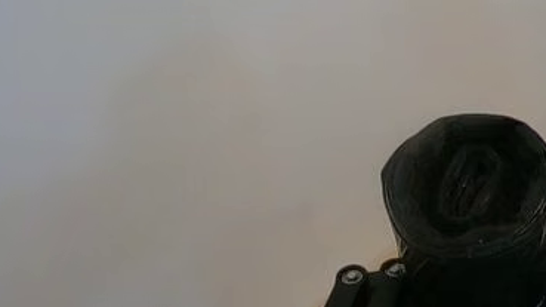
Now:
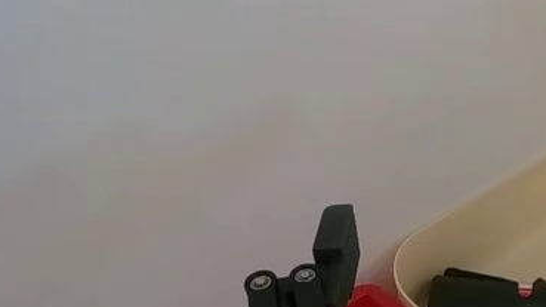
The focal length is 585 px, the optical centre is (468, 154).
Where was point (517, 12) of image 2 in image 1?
[363, 67]
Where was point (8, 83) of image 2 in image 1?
out of view
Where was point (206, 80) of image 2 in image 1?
out of view
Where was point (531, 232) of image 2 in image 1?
hidden
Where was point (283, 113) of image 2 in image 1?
[55, 256]
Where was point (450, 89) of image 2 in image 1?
[295, 170]
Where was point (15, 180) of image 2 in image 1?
out of view
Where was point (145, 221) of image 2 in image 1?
out of view
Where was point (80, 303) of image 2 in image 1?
out of view
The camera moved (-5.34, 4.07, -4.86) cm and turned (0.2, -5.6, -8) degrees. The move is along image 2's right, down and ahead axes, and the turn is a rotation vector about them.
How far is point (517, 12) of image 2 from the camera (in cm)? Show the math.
Match in image 1: (363, 67)
Lens distortion: small
Corrected for the turn = (363, 67) rotated by (-0.2, 5.6, 8) degrees = (434, 60)
Disparity in x = 434 - 517 = -83 px
Pixels from centre = 434 - 468 = -34 px
Depth = (focal length * move right - pixels from centre * move ahead) / disparity = (585 * (-5.34) - (-34) * (-4.86)) / (-83) = (-3123.9 - 165.24) / (-83) = -3289.14 / (-83) = 39.6 cm
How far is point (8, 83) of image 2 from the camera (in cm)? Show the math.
Match in image 1: out of view, so can't triangulate
Depth ≈ 20.9 cm
